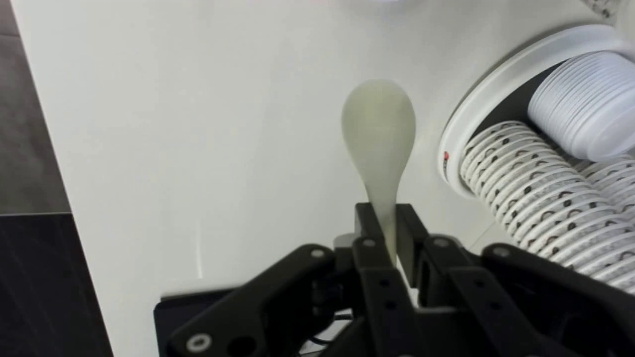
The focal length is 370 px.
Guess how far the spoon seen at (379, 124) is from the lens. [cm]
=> 17.4 cm
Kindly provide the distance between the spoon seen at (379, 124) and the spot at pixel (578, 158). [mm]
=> 311 mm
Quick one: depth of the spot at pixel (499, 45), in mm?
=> 350 mm
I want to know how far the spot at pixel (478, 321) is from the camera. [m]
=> 0.083 m
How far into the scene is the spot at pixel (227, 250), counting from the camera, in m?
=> 0.471 m
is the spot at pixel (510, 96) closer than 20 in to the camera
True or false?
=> True
